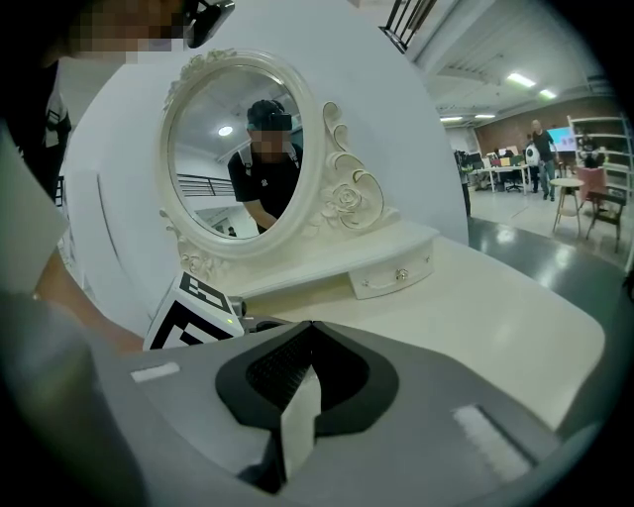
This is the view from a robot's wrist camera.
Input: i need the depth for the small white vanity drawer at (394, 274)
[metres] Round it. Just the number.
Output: 0.25
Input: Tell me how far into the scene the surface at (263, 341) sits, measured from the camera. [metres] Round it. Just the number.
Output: 0.07
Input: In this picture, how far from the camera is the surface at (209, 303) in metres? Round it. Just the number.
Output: 0.11
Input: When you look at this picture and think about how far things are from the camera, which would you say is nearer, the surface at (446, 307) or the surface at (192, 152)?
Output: surface at (446, 307)
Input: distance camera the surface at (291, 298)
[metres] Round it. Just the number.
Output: 0.39
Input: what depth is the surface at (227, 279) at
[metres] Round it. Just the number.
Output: 0.43
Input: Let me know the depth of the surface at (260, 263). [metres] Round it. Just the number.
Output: 0.40
